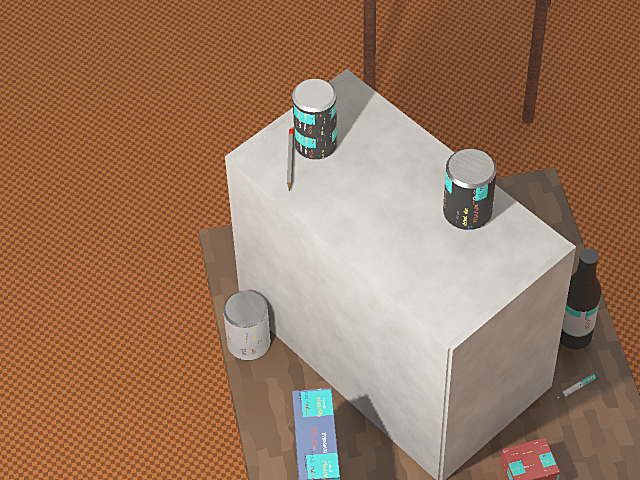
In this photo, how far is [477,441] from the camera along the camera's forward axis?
8.878 ft

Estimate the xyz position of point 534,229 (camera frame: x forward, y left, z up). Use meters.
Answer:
(2.506, -0.321, 0.016)

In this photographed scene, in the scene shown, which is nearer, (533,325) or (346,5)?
(533,325)

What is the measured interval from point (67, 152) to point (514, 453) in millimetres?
1637

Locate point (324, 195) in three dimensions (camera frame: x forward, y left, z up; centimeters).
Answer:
(255.2, -0.7, 6.8)

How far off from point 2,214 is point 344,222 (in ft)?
4.959

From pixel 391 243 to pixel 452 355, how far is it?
0.207 m

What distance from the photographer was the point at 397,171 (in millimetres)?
2577

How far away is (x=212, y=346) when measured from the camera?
3.604m

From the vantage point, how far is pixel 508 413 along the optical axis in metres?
2.732

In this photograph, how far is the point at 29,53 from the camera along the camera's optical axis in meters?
4.118

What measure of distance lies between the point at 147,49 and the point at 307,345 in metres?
1.528

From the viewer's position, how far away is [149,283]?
145.84 inches

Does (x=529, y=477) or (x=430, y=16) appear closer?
(x=529, y=477)

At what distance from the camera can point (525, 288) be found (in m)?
2.443

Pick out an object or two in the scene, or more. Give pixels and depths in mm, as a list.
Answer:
- pen (579, 385): 2796 mm
- pencil (290, 158): 2586 mm

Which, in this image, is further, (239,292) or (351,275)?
(239,292)

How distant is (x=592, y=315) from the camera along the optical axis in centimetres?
277.5
